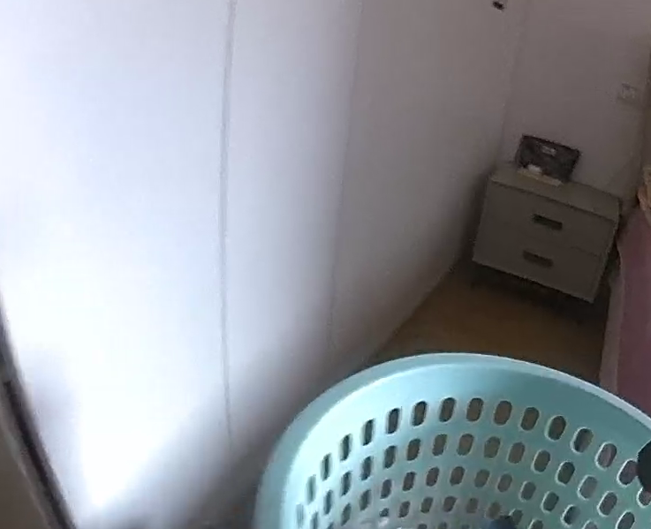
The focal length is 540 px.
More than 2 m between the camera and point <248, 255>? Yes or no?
no
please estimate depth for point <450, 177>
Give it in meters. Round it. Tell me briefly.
Point <450, 177> lies at roughly 1.62 m from the camera.
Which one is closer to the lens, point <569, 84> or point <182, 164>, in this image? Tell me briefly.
Point <569, 84> and point <182, 164> differ in depth, and the closer of them is point <182, 164>.
